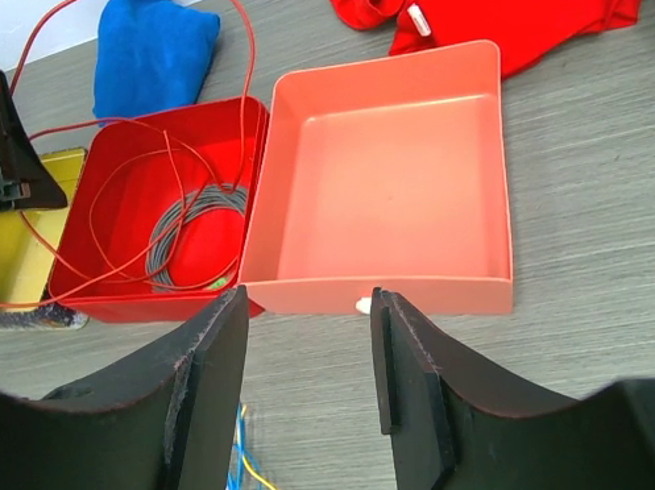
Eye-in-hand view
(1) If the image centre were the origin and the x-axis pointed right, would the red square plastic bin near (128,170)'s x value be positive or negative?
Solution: negative
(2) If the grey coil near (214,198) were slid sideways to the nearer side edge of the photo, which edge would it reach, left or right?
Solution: left
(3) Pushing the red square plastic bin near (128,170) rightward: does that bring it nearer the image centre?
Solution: yes
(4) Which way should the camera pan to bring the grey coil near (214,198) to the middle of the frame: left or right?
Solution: left
